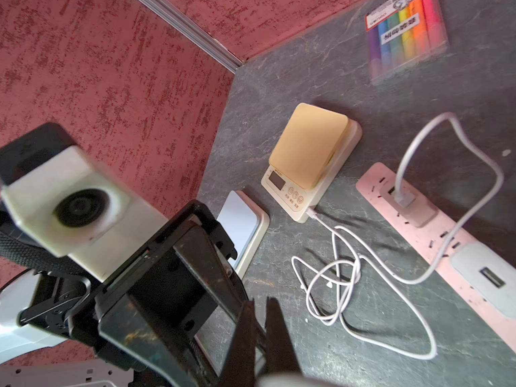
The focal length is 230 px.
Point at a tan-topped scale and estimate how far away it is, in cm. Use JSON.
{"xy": [309, 152], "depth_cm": 38.2}
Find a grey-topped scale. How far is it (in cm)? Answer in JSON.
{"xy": [241, 223], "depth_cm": 46.8}
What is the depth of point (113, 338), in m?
0.114
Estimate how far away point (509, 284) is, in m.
0.149
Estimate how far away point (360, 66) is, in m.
0.395
